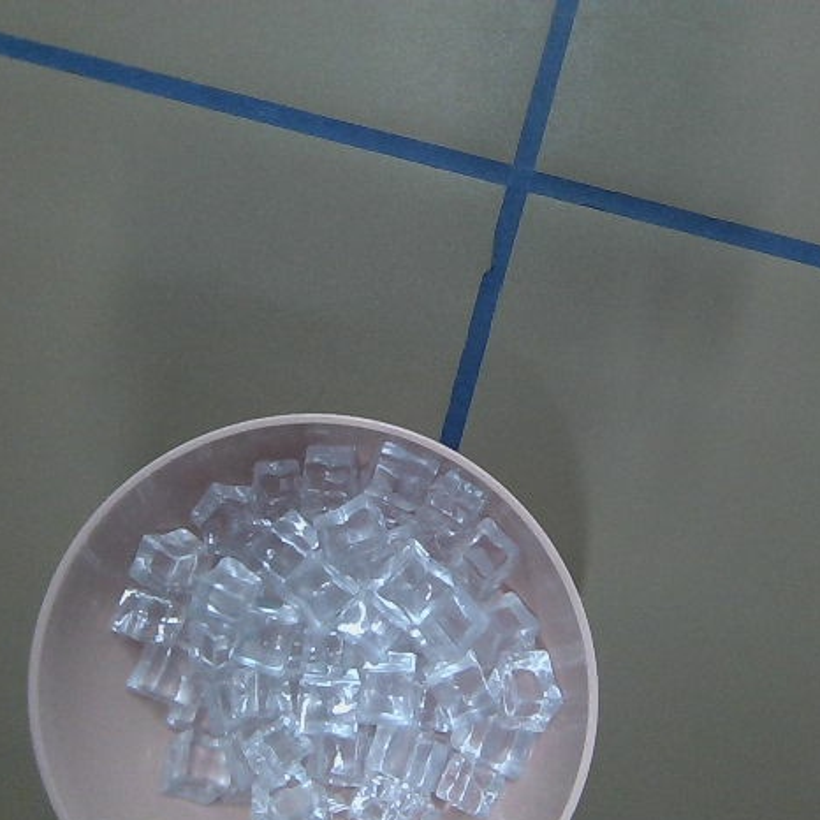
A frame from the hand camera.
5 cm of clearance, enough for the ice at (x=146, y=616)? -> yes
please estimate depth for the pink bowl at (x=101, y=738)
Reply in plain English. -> About 32.2 cm from the camera.
